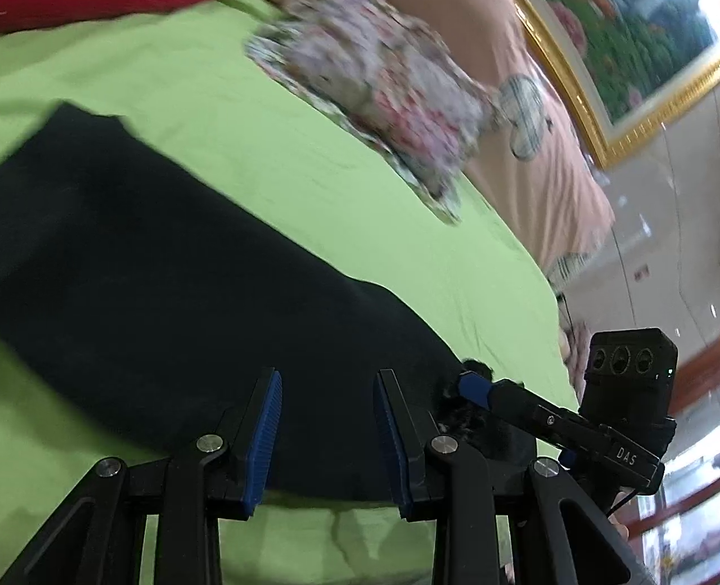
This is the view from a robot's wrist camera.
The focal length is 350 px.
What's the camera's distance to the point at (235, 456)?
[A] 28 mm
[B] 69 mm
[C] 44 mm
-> B
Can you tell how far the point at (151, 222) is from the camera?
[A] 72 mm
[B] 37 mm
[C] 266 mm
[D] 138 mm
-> D
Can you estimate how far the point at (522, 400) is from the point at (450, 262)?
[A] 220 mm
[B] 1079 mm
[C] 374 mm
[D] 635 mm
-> C
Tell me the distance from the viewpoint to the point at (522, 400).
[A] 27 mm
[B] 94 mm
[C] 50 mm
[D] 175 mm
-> D
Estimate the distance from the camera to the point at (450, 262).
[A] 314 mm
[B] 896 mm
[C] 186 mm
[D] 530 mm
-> D
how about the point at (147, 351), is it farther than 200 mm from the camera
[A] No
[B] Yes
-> A
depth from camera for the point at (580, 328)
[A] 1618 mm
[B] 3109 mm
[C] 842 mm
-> A
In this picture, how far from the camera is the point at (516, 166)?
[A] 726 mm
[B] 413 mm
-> A
